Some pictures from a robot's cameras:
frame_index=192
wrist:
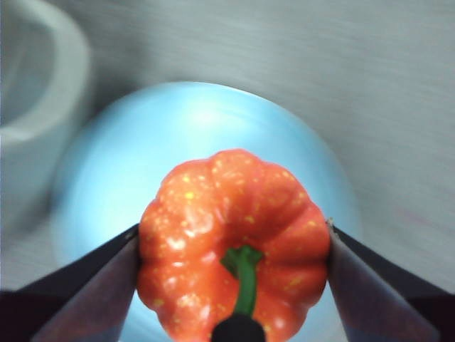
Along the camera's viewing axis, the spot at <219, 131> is 10 in out.
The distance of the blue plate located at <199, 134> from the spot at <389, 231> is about 7 in.
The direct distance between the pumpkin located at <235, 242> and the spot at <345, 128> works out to 8 in.
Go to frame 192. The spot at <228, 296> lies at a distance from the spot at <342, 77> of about 10 in.
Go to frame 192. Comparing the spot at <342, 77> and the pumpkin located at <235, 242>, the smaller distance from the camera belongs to the pumpkin located at <235, 242>.
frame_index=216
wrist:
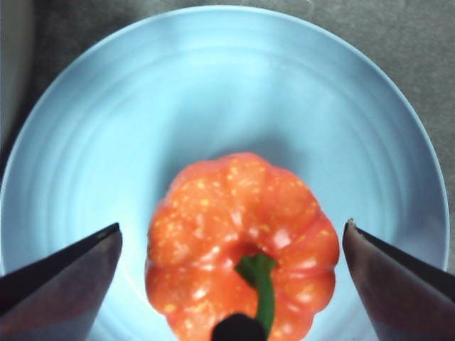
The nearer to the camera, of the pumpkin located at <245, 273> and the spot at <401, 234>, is the pumpkin located at <245, 273>.
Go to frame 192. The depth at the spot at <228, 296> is 4 in.
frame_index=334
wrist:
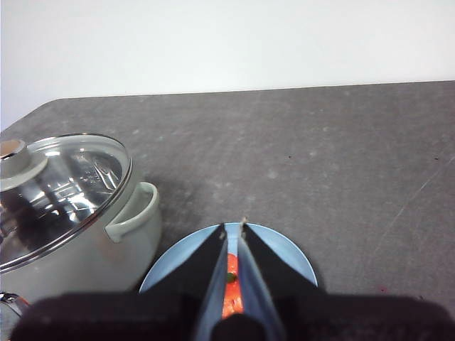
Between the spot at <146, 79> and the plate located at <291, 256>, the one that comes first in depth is the plate located at <291, 256>.
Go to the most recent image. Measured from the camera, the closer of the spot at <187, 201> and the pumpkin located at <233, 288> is the pumpkin located at <233, 288>.
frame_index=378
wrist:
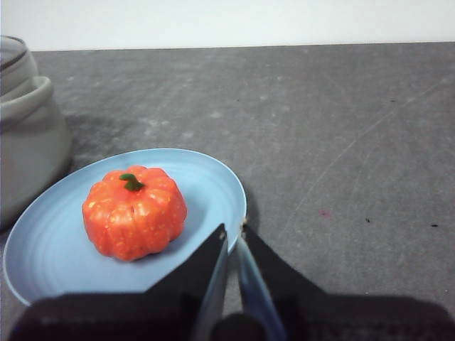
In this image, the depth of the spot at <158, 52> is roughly 30 in.
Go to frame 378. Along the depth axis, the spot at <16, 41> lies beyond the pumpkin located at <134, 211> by 4 in.
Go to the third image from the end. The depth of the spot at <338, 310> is 7 in.
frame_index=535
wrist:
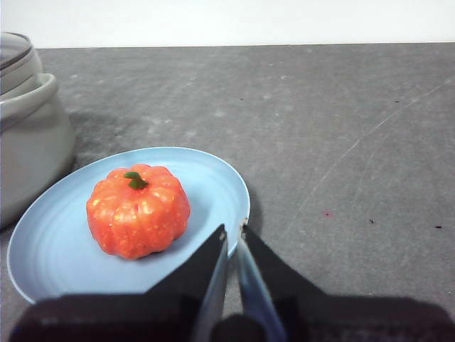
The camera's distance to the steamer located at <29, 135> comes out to 11 in.
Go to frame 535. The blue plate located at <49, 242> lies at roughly 11 in from the camera.
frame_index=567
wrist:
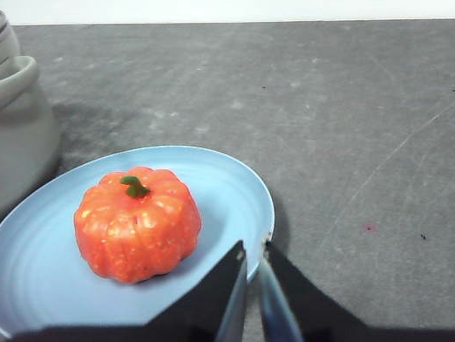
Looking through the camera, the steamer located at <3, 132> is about 12 in away.
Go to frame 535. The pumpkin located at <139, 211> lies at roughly 9 in from the camera.
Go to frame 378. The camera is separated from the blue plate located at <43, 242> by 11 in.
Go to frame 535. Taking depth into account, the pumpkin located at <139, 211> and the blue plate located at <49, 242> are 4 in apart.
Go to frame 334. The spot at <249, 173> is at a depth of 21 in.
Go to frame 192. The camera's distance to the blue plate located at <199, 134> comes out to 10 in.
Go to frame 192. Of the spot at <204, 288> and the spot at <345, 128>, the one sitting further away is the spot at <345, 128>.
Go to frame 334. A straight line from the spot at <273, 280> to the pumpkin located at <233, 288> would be 10 in long.
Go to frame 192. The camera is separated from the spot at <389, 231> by 10 in.
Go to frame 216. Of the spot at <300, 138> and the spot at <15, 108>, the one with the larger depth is the spot at <300, 138>.
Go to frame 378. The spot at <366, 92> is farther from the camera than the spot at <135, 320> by 17 in.
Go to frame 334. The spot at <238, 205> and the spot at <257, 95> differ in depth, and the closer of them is the spot at <238, 205>.
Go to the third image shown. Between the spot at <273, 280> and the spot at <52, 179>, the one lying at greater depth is the spot at <52, 179>.
